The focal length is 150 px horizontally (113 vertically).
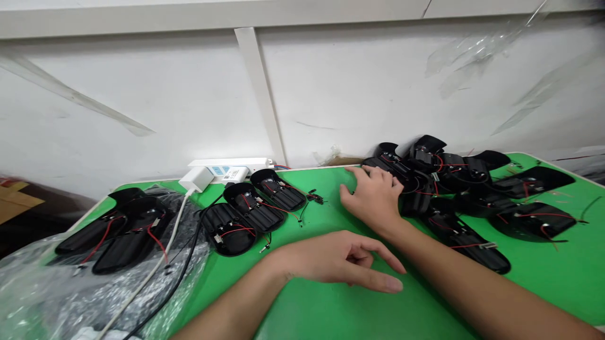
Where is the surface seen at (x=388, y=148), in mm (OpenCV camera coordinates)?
(220, -77, 398)

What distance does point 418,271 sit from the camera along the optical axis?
20.3cm

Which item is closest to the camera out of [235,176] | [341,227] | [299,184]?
[341,227]

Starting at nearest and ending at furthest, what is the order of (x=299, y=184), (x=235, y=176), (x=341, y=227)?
(x=341, y=227)
(x=235, y=176)
(x=299, y=184)

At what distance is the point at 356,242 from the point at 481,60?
0.443 meters

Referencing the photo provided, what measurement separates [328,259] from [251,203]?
0.637 ft

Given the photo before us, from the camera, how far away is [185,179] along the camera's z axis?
0.308 meters

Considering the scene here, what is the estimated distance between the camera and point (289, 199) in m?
0.295

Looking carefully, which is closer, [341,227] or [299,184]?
[341,227]

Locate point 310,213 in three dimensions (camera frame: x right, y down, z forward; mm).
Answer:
(10, 116, 300)

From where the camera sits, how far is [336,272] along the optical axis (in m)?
0.148

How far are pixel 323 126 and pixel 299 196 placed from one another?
0.210 meters

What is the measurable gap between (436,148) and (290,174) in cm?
38.4

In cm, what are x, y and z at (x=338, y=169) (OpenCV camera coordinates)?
(8.4, -0.2, 38.7)

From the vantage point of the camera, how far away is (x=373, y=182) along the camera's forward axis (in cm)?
26.1

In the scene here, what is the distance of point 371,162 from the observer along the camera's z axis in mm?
365

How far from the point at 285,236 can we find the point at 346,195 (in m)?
0.147

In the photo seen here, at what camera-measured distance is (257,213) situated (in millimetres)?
275

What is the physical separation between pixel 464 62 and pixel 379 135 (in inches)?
7.72

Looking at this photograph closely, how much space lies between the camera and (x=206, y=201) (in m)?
0.329

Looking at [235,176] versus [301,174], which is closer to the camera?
[235,176]

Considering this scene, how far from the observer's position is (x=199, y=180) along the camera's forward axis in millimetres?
334
